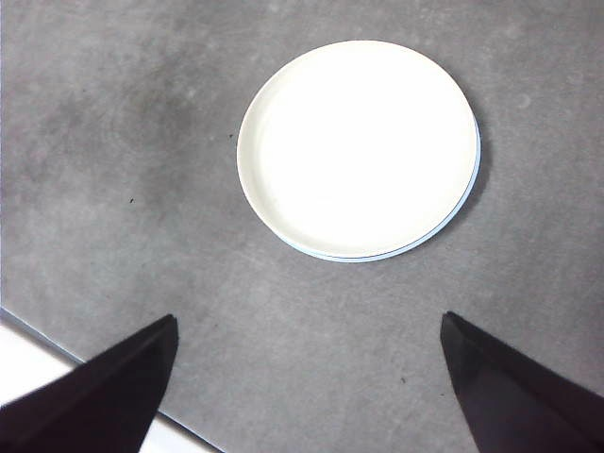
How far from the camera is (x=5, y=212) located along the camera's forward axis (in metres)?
0.477

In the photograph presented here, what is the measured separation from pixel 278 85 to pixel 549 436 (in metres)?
0.401

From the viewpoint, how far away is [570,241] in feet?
1.061

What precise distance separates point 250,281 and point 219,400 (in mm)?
99

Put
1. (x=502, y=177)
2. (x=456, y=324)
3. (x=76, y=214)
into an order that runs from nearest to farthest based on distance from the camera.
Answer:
(x=456, y=324) → (x=502, y=177) → (x=76, y=214)

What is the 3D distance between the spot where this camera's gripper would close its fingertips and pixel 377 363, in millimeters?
223

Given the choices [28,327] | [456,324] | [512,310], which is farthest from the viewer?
[28,327]

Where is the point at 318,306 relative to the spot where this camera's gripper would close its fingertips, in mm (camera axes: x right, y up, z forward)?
(6, -38, 230)

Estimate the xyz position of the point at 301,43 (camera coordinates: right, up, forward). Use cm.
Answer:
(-0.9, 19.5, 45.8)

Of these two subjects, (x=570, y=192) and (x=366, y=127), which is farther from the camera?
(x=366, y=127)

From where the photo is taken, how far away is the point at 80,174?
0.469 metres

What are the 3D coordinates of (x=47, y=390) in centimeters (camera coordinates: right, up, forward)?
(-5.0, -3.2, 8.2)

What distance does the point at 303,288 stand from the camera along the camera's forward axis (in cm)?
36.2

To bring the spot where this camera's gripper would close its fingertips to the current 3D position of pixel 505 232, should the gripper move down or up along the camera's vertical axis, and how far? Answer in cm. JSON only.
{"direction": "up", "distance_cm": 2.4}

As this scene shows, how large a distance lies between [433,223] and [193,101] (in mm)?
290

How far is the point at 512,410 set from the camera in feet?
0.285

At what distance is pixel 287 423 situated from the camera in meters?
0.326

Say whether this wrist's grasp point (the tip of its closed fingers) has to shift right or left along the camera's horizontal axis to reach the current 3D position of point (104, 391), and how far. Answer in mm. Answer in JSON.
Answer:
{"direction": "left", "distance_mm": 42}

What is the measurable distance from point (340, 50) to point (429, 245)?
20.6 cm

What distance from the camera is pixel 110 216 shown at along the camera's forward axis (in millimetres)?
438

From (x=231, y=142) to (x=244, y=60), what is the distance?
101 mm

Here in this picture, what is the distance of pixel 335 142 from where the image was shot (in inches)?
15.64

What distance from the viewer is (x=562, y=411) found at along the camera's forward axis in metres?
0.073

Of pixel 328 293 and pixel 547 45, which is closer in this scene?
pixel 328 293

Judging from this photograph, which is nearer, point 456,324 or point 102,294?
point 456,324

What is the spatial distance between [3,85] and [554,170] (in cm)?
65.3

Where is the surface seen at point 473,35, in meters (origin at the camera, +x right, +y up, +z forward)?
(0.157, 0.182, 0.410)
